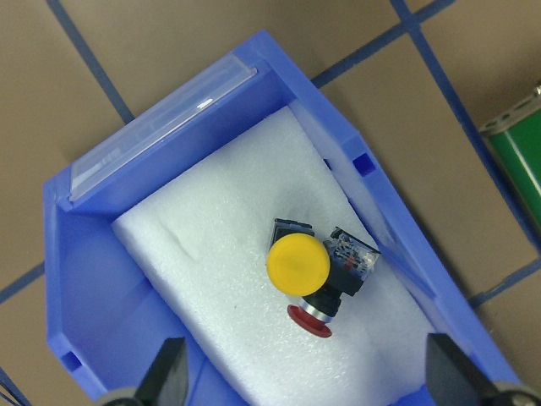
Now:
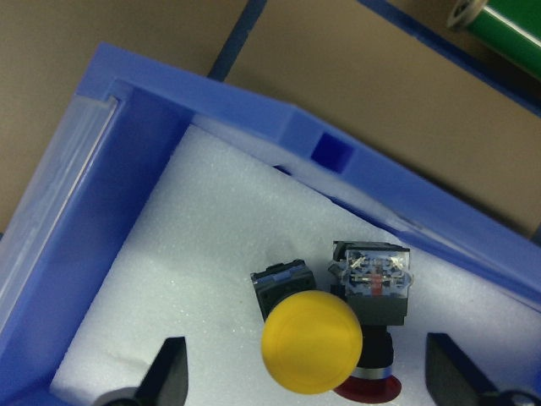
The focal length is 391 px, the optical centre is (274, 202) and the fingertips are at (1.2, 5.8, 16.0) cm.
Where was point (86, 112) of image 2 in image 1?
[233, 68]
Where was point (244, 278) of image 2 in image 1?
[268, 219]
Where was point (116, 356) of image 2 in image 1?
[163, 224]
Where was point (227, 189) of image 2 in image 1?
[287, 158]
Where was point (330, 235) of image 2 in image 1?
[336, 221]
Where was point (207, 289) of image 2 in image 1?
[241, 213]
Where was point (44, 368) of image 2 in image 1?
[117, 207]
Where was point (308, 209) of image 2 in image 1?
[330, 197]
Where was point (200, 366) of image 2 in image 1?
[212, 259]
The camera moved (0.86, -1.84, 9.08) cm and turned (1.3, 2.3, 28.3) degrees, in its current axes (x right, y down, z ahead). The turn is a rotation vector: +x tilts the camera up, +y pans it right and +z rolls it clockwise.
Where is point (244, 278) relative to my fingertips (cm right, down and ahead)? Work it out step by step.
Same point in image 1: (268, 219)
Lens distortion: small
Without the rotation = (268, 219) rotated by (-1.3, -2.3, -28.3) degrees = (264, 232)
Parallax in y = 232 - 278 = -46 px
Pixels from centre = 232 - 202 = 30 px
Depth = (focal length × move down - pixels from centre × move ahead) / parallax = (391 × (-1.84) - 30 × 9.08) / (-46) = (-719.44 - 272.4) / (-46) = -991.84 / (-46) = 21.6 cm
Right of the camera = (x - centre x) × depth / focal length = (244 - 274) × 21.6 / 391 = -1.7 cm
Down from the camera = (y - centre y) × depth / focal length = (278 - 202) × 21.6 / 391 = 4.2 cm
Offset = (right, down, depth) - fingertips = (-1.7, 4.2, 21.6) - (1.2, 5.8, 16.0) = (-2.9, -1.6, 5.6) cm
Between the fingers? no
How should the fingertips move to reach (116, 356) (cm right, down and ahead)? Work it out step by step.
Same point in image 1: (163, 224)
Lens distortion: small
Without the rotation = (163, 224) rotated by (-1.3, -2.3, -28.3) degrees = (172, 287)
Parallax in y = 287 - 356 = -69 px
Pixels from centre = 287 - 202 = 85 px
Depth = (focal length × move down - pixels from centre × move ahead) / parallax = (391 × (-1.84) - 85 × 9.08) / (-69) = (-719.44 - 771.8) / (-69) = -1491.24 / (-69) = 21.6 cm
Right of the camera = (x - centre x) × depth / focal length = (116 - 274) × 21.6 / 391 = -8.7 cm
Down from the camera = (y - centre y) × depth / focal length = (356 - 202) × 21.6 / 391 = 8.5 cm
Offset = (right, down, depth) - fingertips = (-8.7, 8.5, 21.6) - (1.2, 5.8, 16.0) = (-9.9, 2.7, 5.6) cm
Between the fingers? no
